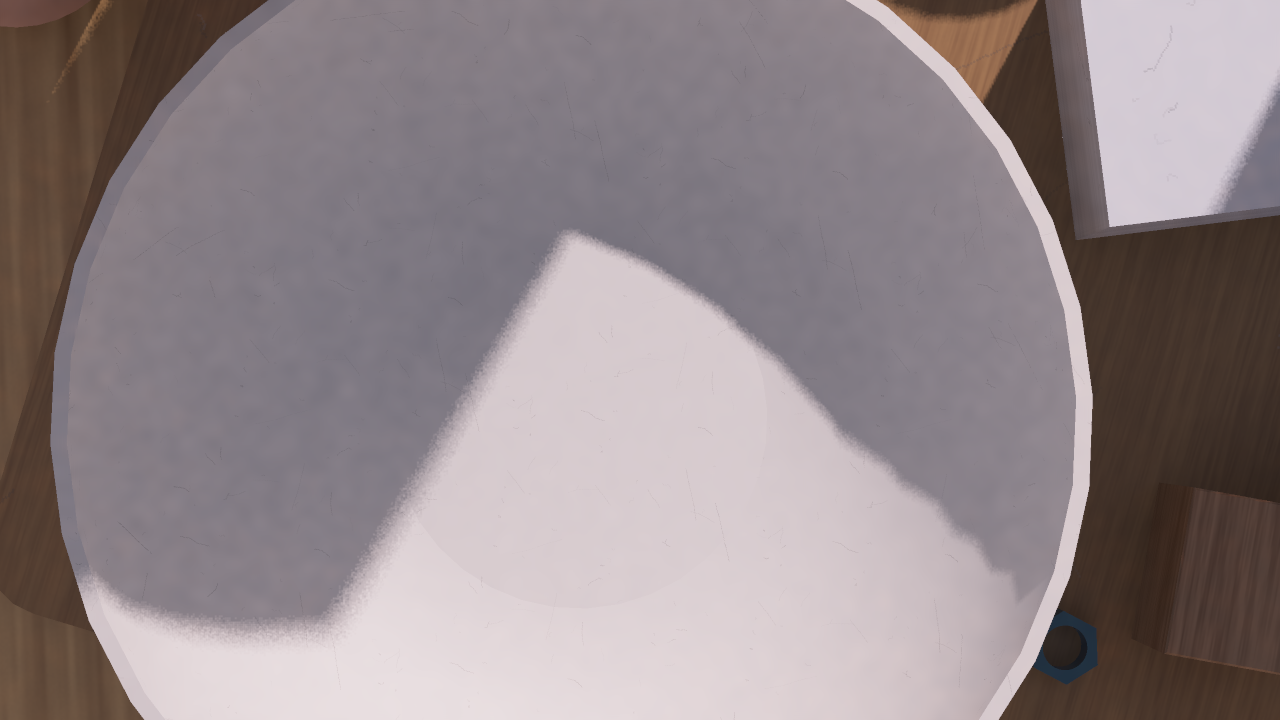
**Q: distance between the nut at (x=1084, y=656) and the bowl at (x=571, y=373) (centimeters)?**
11.8

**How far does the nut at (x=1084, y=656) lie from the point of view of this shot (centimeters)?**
49.8

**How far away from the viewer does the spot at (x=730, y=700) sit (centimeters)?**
49.1

